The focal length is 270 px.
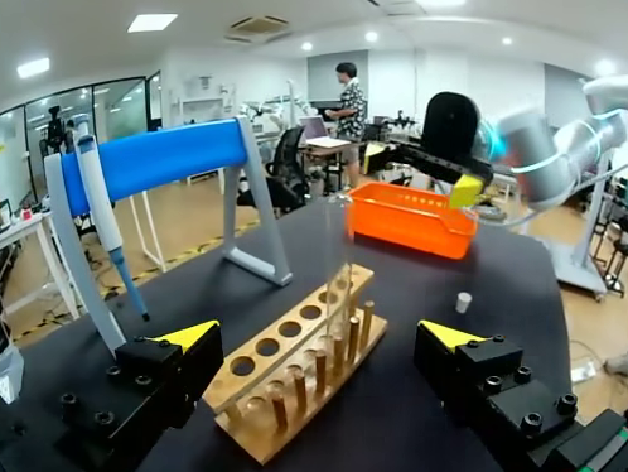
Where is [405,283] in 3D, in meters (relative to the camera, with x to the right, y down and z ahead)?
(0.157, 0.082, 0.439)

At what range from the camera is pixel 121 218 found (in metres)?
2.812

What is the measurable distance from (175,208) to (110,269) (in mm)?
1416

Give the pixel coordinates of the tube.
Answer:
[338, 266]

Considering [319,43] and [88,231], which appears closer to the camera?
[88,231]

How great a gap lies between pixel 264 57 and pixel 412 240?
595.8cm

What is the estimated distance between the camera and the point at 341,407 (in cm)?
24.3

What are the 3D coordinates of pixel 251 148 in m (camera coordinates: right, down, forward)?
(-0.093, -0.130, 0.378)

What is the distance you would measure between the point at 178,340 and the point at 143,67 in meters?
6.304

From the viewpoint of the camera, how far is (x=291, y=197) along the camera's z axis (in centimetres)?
175.0

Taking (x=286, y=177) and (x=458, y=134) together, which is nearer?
(x=458, y=134)

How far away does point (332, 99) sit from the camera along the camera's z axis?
570.4 centimetres

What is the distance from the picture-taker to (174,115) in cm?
390.6

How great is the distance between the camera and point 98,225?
200mm

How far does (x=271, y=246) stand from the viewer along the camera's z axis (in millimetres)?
427

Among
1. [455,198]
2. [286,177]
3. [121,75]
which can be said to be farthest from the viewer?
[121,75]

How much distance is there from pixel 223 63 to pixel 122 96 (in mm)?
2257

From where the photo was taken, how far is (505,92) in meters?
3.362
